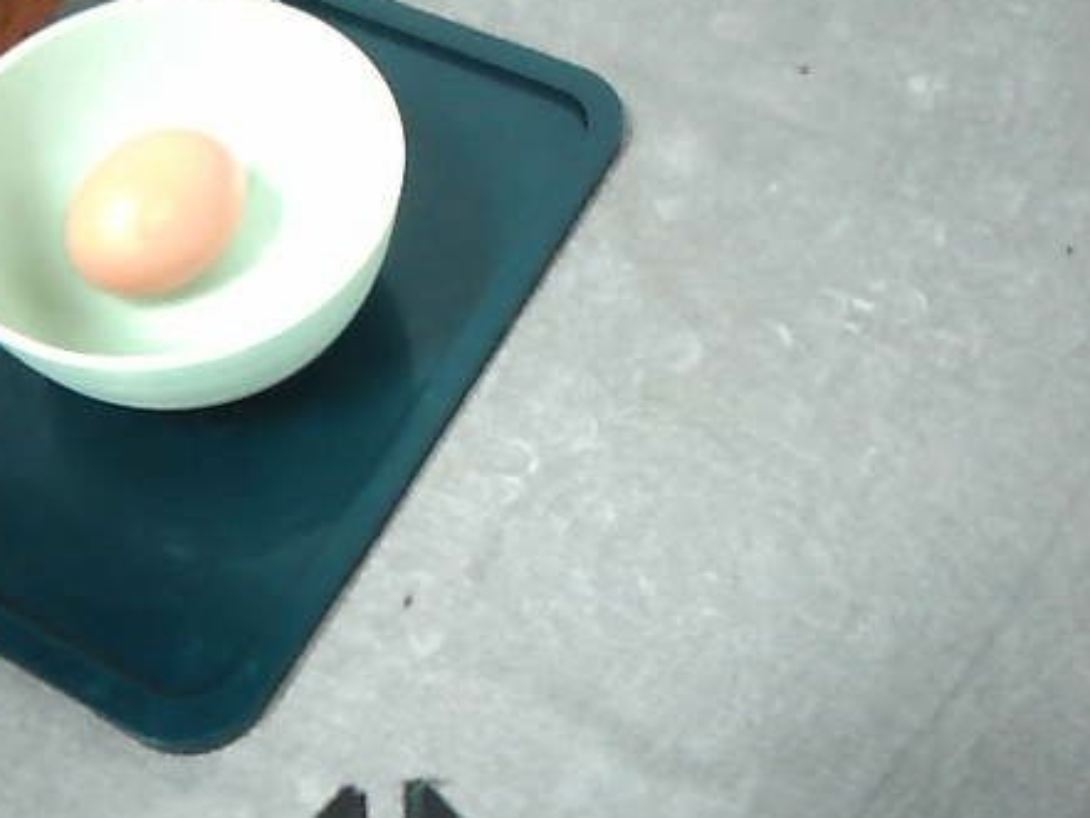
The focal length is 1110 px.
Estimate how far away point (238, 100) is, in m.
0.343
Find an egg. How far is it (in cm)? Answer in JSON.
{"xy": [154, 211], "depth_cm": 32.5}
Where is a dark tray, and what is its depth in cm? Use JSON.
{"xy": [154, 557], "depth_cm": 32.3}
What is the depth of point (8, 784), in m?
0.301
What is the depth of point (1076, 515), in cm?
31.6
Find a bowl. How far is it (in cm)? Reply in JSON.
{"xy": [238, 67], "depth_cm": 33.8}
